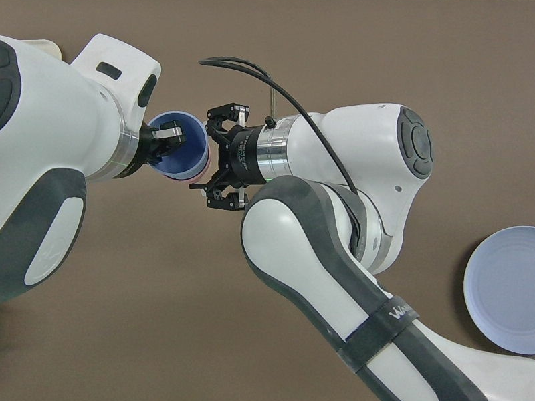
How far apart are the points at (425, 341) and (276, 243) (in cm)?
13.2
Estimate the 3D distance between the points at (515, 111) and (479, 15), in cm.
19.9
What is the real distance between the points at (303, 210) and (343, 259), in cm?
5.0
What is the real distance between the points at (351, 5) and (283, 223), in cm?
67.2
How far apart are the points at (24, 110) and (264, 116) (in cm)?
64.0
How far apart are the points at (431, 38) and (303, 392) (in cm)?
70.7
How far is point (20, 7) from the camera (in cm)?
89.5
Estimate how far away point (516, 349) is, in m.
0.808
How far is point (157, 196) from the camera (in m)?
0.857
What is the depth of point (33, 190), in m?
0.295
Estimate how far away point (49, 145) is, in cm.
29.1
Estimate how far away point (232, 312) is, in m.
0.837
